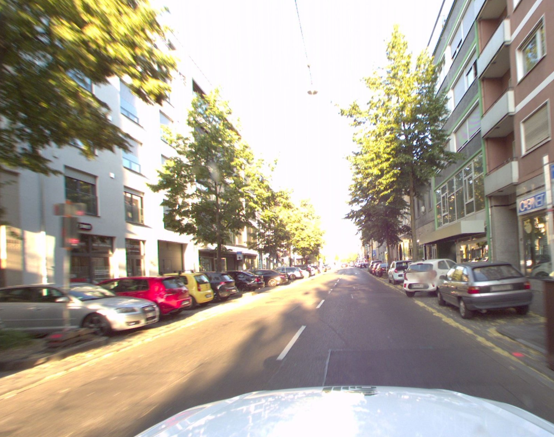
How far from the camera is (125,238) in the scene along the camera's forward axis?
67.4ft

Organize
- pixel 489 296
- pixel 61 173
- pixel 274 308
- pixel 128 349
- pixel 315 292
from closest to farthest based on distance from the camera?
pixel 489 296, pixel 128 349, pixel 61 173, pixel 274 308, pixel 315 292

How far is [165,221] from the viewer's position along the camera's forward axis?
66.2 ft

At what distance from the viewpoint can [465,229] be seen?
48.7 feet

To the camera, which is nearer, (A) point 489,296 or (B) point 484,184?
(A) point 489,296

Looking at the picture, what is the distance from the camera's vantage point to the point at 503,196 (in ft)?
46.4

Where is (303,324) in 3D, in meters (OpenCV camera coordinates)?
(0.69, 2.64, 8.18)

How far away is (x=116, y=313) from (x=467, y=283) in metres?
8.66

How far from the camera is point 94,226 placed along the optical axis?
60.0ft

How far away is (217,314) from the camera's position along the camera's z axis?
1234 centimetres

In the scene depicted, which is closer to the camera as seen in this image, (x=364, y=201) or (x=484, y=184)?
(x=484, y=184)

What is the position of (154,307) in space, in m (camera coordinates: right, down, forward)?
(-3.24, 2.46, 9.76)

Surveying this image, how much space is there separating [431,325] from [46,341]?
8648 mm

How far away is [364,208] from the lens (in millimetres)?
28468

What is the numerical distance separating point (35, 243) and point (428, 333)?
15.2m

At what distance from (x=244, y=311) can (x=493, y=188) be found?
11962 mm

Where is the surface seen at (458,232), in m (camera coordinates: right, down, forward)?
(9.13, 0.62, 15.35)

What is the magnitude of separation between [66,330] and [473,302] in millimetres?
9907

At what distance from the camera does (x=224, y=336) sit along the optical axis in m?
7.80

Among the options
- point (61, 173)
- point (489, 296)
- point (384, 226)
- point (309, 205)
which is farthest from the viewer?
point (309, 205)

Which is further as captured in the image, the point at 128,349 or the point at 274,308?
the point at 274,308

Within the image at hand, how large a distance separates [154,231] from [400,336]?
1959 centimetres

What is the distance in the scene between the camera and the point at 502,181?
12775 mm
